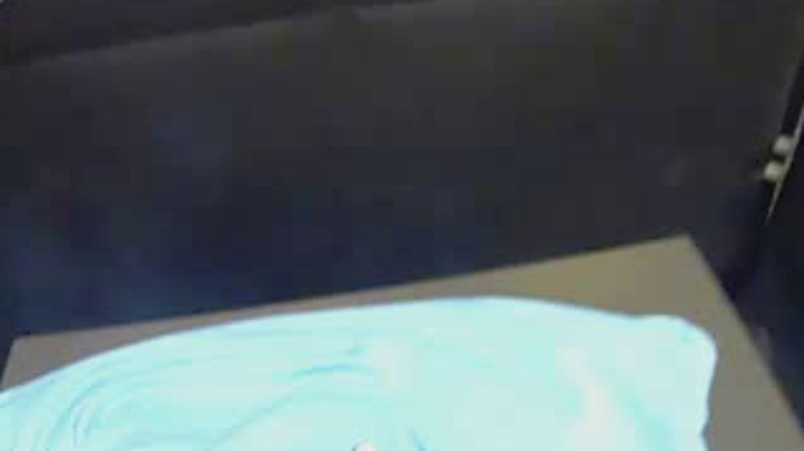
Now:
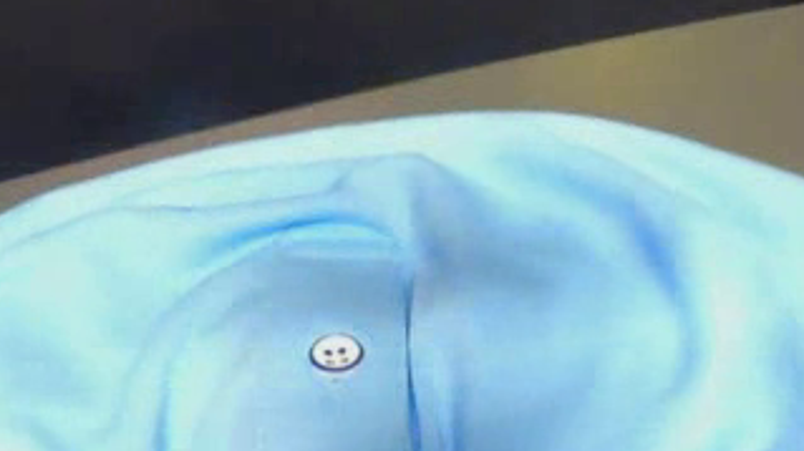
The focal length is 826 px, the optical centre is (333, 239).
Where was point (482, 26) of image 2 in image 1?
[481, 217]
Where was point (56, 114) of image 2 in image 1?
[121, 265]
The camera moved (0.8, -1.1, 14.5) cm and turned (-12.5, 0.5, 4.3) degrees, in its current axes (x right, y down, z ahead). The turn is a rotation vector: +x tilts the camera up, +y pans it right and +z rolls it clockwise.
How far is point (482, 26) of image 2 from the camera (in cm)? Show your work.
Match in image 1: (481, 217)
Lens distortion: too large to triangulate
Estimated depth ≈ 69.5 cm
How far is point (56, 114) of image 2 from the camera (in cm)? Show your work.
Match in image 1: (121, 265)
Lens distortion: too large to triangulate
Estimated depth ≈ 69.3 cm
